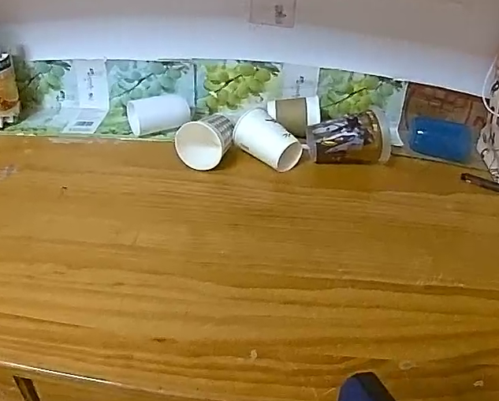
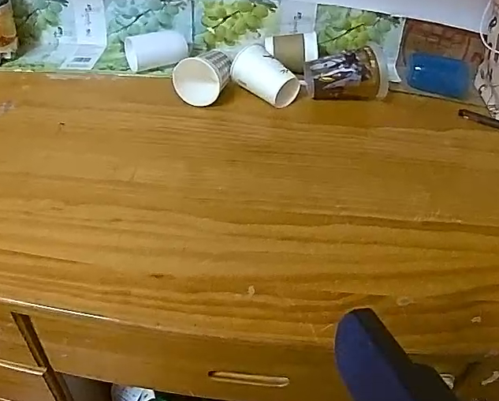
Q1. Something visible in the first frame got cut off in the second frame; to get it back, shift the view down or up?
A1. Up.

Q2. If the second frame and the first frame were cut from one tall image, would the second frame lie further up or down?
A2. Down.

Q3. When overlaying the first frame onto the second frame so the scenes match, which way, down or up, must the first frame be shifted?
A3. Up.

